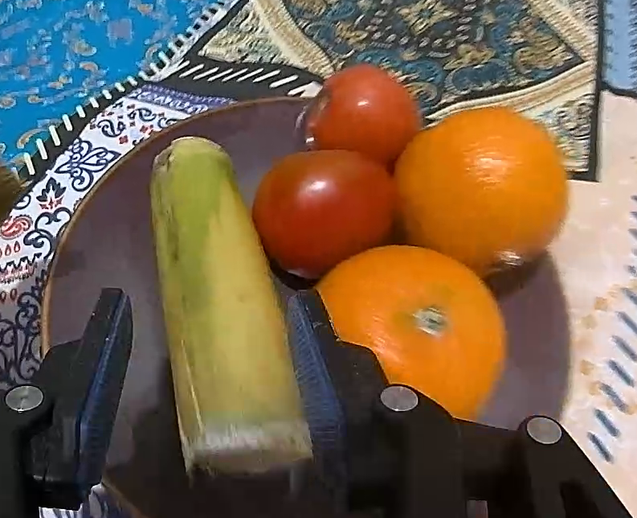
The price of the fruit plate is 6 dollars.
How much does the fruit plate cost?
The fruit plate costs 6 dollars.

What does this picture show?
A gripper reaches over a dark plate holding two tomatoes, two oranges and a yellow-green stalk-like piece, set on patterned fabric.

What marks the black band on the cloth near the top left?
White stitch-like dashes

What's the distance between the point located at (x=219, y=288) and point (x=369, y=342)?
Around 45 mm

I'd like to know which is nearer the camera: the plate located at (x=107, y=232) or the point located at (x=219, y=288).
The point located at (x=219, y=288)

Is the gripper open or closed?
The gripper is open, with its fingers apart.

